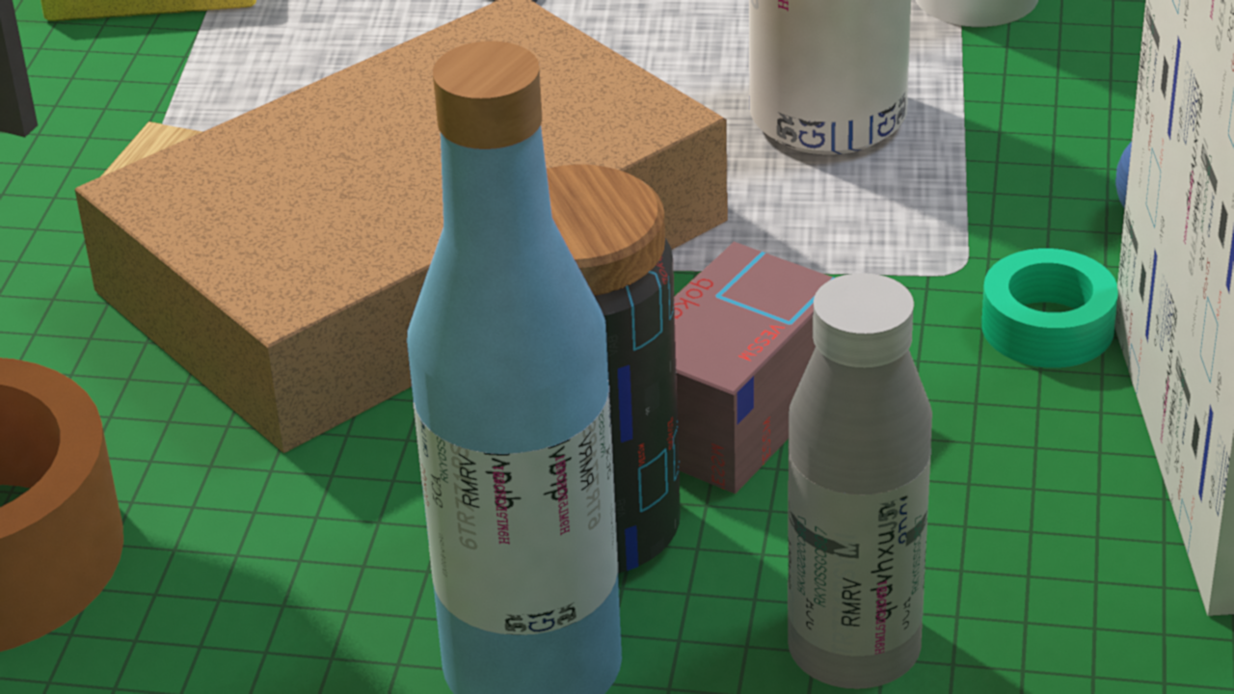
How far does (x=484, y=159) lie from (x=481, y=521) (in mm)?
125

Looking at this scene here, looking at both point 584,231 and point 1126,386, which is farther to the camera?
point 1126,386

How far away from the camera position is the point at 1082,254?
1019 mm

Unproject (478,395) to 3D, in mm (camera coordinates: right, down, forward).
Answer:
(-41, 14, 777)

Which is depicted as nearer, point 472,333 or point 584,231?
point 472,333

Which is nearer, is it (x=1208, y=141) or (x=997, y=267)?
(x=1208, y=141)

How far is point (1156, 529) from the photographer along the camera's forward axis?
0.922 meters

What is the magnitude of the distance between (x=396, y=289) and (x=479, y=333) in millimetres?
204

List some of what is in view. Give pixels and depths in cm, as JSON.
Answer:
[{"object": "box", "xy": [740, 360], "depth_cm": 92.9}, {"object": "bottle", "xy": [512, 404], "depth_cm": 77.8}]

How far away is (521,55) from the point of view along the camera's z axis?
0.746 metres

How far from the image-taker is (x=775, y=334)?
3.085ft

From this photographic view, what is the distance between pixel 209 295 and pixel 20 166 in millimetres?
203

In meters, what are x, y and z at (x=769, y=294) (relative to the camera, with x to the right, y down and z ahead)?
(0.055, -0.019, 0.959)

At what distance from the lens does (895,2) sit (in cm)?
107.3

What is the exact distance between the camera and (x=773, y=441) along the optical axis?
3.140ft

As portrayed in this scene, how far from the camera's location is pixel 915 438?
81.1 centimetres

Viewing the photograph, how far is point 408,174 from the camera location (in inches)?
40.23

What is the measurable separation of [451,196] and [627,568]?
0.648ft
